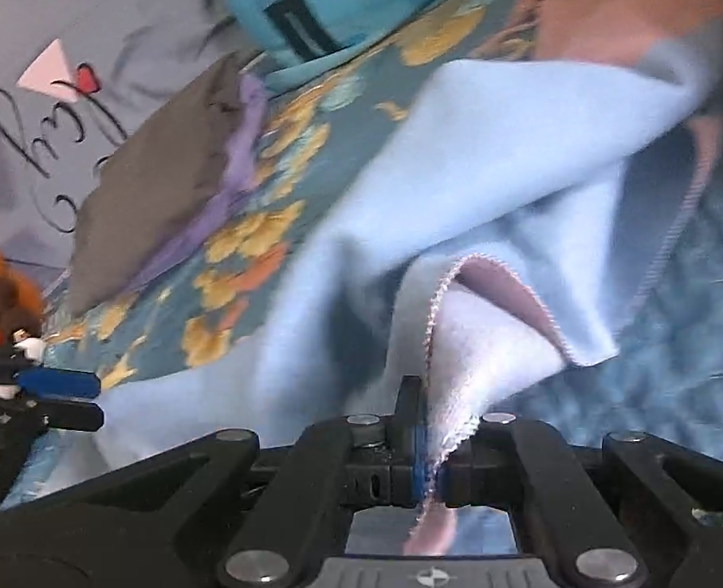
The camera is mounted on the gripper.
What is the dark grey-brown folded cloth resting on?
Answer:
A floral-patterned fabric
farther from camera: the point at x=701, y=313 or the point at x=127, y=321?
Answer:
the point at x=127, y=321
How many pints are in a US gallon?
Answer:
There are 8 pints in a US gallon.
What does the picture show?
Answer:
A black gripper holds the edge of a light blue cloth with a pinkish underside over a blue floral fabric, with folded cloth and another gripper nearby.
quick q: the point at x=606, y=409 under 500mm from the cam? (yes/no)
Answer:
yes
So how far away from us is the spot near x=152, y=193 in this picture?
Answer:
approximately 494mm
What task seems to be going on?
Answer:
Handling or folding cloth
